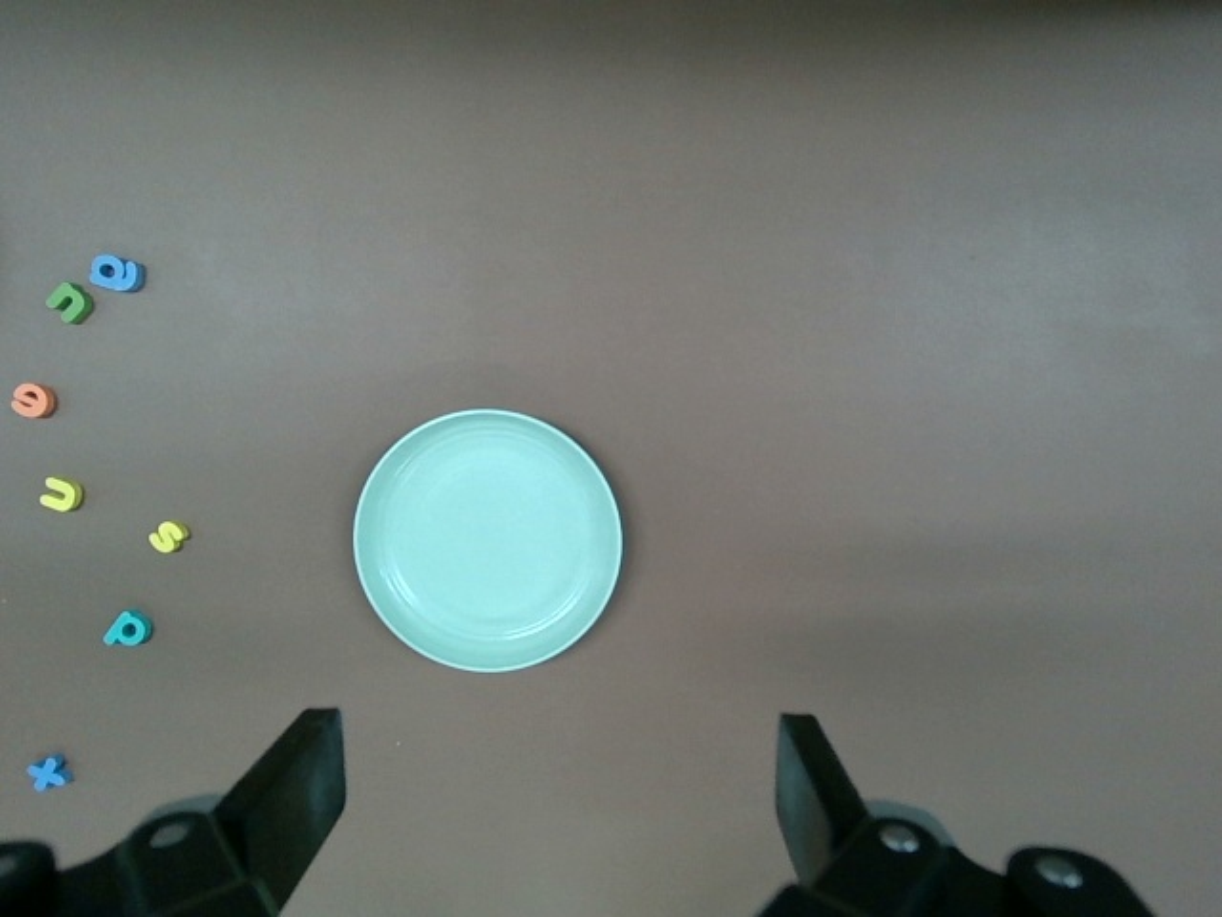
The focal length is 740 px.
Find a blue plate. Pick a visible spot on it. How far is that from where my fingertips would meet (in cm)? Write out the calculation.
Where the fingertips would meet: pixel (567, 730), depth ≈ 16.4 cm
Blue plate: pixel (485, 535), depth ≈ 56.9 cm
Forward = object depth - fingertip depth = 56.9 - 16.4 = 40.5 cm
Right of the fingertips ≈ -8.9 cm
Down from the fingertips ≈ -0.3 cm
Straight-line distance = √(forward² + right² + down²) = √(40.5² + (-8.9)² + (-0.3)²) = 41.5 cm
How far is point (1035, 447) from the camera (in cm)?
57.0
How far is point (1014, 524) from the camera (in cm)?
57.6
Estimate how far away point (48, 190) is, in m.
0.543
